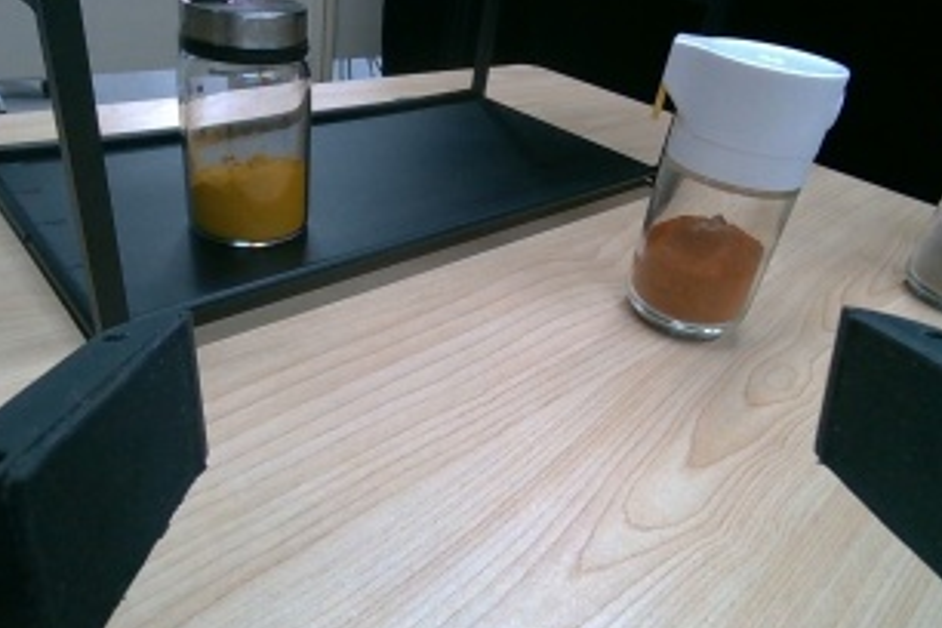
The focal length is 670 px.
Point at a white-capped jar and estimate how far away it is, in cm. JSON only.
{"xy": [755, 93], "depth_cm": 31.6}
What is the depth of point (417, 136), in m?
0.595
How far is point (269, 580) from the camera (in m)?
0.217
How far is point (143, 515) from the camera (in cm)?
8.0
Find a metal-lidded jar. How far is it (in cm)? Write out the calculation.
Pixel: (244, 72)
Edge pixels: (183, 118), (309, 118)
Apparent size = 309 − 183 = 126 px
True size ≈ 6.6 cm
Depth = focal length × true size / apparent size = 670 × 6.6 / 126 = 35.1 cm
